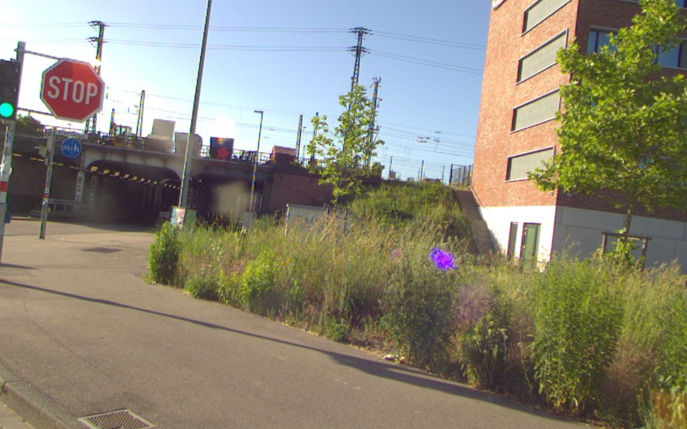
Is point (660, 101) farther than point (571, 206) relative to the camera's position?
No

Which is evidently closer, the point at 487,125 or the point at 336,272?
the point at 336,272

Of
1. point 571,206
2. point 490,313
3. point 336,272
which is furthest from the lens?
point 571,206

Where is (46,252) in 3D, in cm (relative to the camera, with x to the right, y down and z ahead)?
(-667, 82, 1351)

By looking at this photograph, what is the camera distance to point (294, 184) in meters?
46.9

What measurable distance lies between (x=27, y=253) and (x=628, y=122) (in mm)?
12167

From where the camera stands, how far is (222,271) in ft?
31.0

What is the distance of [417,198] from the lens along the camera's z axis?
44.4 meters

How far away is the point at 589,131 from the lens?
37.0 ft

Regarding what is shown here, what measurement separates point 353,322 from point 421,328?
1772mm

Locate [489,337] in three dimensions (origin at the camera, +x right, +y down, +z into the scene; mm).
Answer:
(1310, 1071, 5705)

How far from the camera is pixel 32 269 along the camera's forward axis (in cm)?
1034

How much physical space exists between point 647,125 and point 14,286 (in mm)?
10285

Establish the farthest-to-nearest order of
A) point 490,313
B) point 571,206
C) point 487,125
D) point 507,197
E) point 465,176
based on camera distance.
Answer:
point 465,176
point 487,125
point 507,197
point 571,206
point 490,313

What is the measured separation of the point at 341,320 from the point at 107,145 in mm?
42384

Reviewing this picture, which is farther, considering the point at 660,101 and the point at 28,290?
the point at 660,101

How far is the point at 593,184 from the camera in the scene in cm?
1234

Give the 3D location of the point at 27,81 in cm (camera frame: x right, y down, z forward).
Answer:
(-481, -194, 913)

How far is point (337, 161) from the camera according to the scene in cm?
1884

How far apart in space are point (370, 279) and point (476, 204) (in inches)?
1500

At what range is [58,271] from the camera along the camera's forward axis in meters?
10.4

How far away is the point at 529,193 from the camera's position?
36.1m

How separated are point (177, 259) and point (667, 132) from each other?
876 cm
